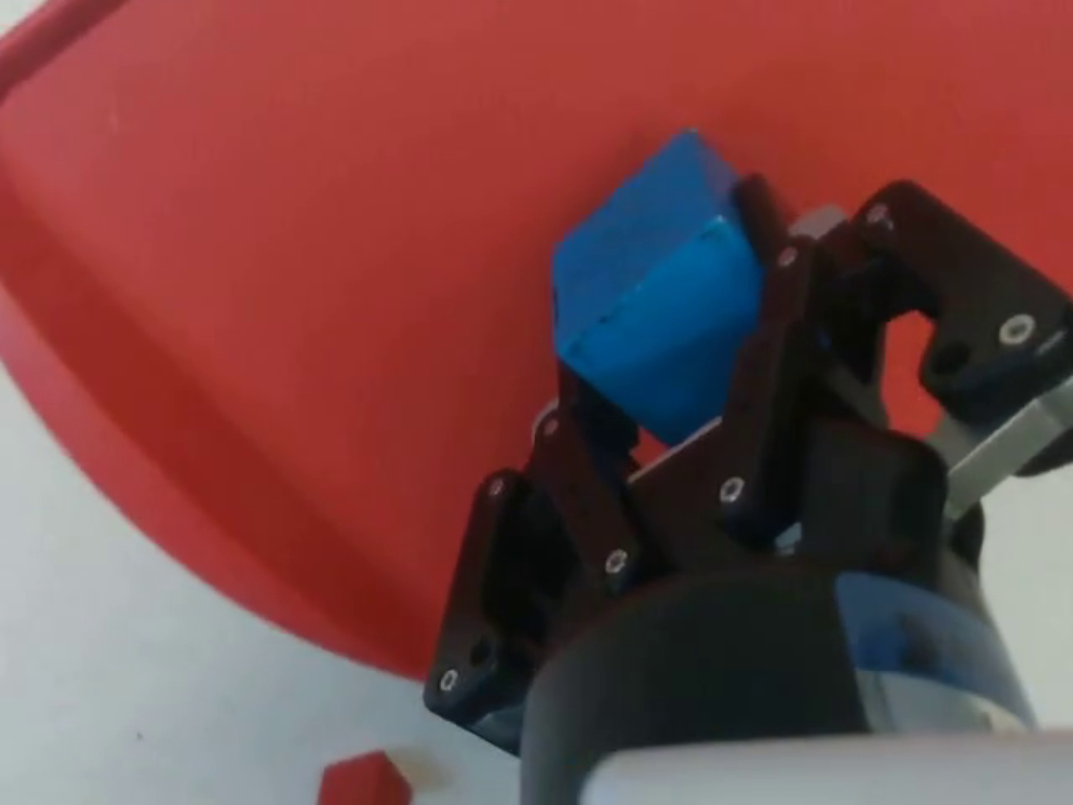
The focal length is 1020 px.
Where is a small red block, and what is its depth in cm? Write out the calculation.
Position in the image: (359, 780)
Opposite edges: (322, 778), (404, 778)
Apparent size = 404 - 322 = 82 px
Physical size ~ 3.5 cm
Distance from the camera = focal length * physical size / apparent size = 1020 * 3.5 / 82 = 43.5 cm
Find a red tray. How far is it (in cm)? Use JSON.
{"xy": [285, 217], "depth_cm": 29.7}
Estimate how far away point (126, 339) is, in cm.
31.2
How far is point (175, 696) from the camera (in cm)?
41.8
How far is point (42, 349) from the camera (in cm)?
29.7
